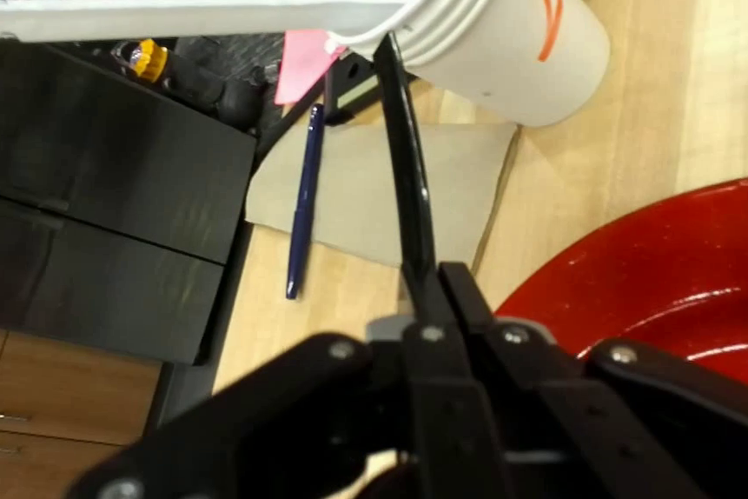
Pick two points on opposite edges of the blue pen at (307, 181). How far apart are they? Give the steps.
Actual span ≈ 14.1 cm
Endpoints: (293, 298), (317, 103)
Span in the image = sqrt((317 - 293)^2 + (298 - 103)^2) = 196 px
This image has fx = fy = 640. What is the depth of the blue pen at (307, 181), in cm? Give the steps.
Depth = focal length * actual span / span in the image = 640 * 14.1 / 196 = 46.0 cm
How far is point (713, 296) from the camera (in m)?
0.197
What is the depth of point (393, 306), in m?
0.342
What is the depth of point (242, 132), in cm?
273.7
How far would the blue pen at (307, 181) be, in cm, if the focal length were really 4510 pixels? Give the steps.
Depth = focal length * actual span / span in the image = 4510 * 14.1 / 196 = 324.4 cm
